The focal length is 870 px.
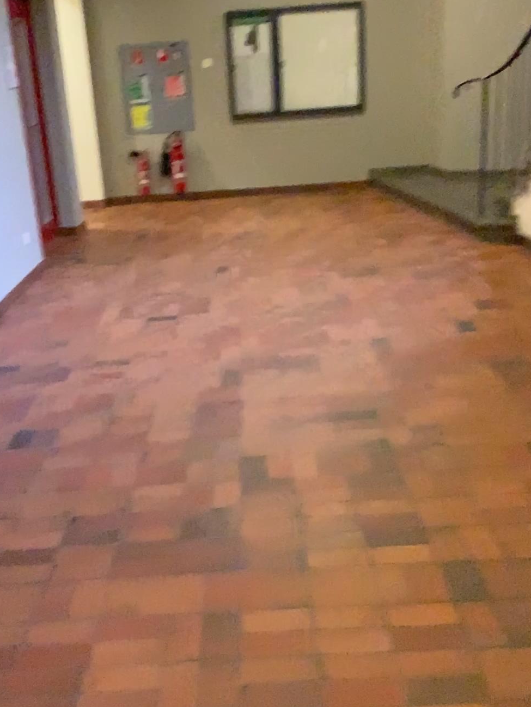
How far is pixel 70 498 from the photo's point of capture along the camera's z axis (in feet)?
10.5

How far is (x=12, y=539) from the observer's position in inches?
115

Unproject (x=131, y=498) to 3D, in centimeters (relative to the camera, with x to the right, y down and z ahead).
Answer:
(-49, 53, 318)

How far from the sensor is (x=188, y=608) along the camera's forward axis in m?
2.51

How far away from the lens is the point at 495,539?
2.81m

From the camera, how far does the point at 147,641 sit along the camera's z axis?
2364 millimetres

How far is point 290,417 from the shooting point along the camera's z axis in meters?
3.82

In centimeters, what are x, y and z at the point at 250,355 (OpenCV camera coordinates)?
(-8, 1, 463)

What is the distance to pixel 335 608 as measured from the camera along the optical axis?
8.15 feet

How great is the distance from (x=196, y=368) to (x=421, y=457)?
1.50 metres

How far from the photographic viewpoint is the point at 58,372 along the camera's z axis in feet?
14.8

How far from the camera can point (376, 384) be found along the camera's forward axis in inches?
163

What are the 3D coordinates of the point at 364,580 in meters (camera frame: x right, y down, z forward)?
(0.30, 0.68, 2.62)
